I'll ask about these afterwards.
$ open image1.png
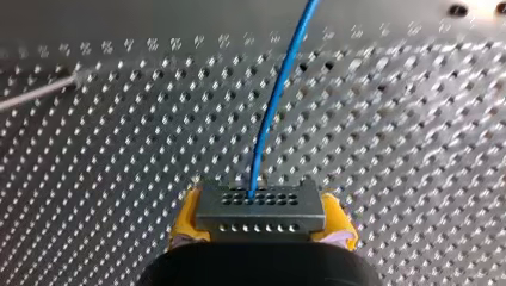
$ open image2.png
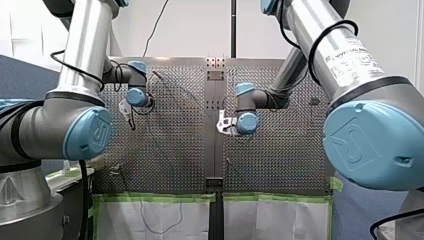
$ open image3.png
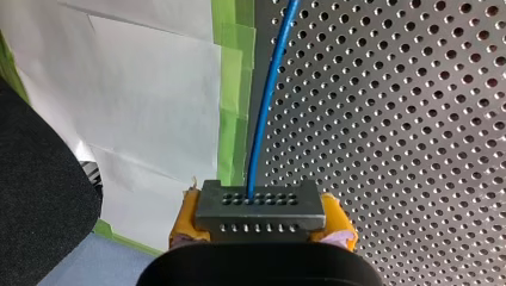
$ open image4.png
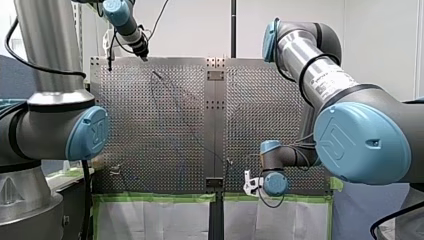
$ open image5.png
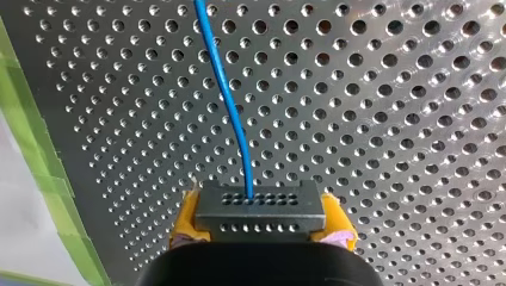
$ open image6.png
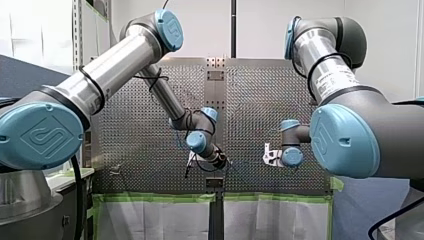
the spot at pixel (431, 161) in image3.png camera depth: 38.9 cm
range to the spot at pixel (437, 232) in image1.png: 32.5 cm
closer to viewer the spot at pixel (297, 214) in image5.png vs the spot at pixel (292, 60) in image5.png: the spot at pixel (297, 214) in image5.png
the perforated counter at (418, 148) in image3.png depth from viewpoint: 38.9 cm
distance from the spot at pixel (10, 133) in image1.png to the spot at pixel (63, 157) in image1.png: 5.7 cm
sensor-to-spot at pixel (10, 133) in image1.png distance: 35.1 cm
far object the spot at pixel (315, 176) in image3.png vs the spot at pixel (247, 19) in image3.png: the spot at pixel (315, 176) in image3.png
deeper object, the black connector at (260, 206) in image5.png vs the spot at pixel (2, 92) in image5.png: the spot at pixel (2, 92) in image5.png
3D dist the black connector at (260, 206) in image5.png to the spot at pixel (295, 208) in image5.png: 1.1 cm
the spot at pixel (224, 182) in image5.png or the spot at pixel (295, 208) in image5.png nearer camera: the spot at pixel (295, 208) in image5.png
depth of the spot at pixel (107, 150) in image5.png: 32.8 cm
